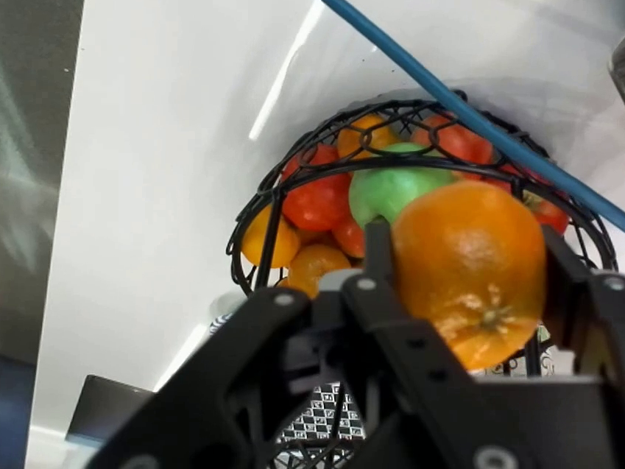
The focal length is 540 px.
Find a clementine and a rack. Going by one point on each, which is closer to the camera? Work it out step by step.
Clementine: pixel (468, 263), depth ≈ 13.9 cm
Rack: pixel (269, 237), depth ≈ 35.0 cm
Comparison: 13.9 < 35.0
Closer: clementine
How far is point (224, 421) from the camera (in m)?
0.086
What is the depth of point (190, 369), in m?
0.096
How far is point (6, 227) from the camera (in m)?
2.418
